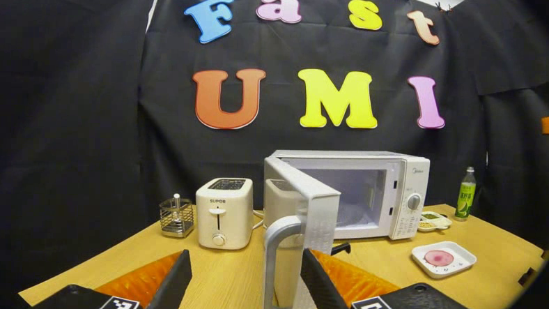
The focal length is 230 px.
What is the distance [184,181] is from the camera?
87.7 cm

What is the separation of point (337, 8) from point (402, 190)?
1.020m

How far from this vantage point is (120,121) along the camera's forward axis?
0.738 meters

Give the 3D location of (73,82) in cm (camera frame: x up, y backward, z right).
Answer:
(29.5, -50.0, -69.2)

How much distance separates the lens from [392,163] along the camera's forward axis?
47.8 centimetres

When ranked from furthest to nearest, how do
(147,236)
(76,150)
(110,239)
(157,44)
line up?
(157,44), (110,239), (76,150), (147,236)

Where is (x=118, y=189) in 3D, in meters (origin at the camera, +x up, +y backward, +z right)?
(-0.158, -0.722, -0.620)

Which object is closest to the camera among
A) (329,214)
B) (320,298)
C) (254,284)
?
(320,298)

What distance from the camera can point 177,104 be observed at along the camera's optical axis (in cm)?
85.8

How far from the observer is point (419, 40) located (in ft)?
2.794

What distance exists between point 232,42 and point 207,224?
2.814ft

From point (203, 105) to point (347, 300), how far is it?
2.989ft

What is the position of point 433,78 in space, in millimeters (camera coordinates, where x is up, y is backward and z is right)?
(431, -852, 815)

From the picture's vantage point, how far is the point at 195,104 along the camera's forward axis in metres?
0.867

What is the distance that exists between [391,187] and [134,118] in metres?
0.974

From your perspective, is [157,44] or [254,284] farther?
[157,44]

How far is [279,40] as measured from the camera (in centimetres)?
88.1

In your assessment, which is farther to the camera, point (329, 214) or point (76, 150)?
point (76, 150)

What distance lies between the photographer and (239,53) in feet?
2.879

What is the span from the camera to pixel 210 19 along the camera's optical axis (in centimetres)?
86.0

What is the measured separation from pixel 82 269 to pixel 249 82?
2.972 feet

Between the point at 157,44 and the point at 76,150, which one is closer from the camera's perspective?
the point at 76,150

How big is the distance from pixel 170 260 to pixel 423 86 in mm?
1168
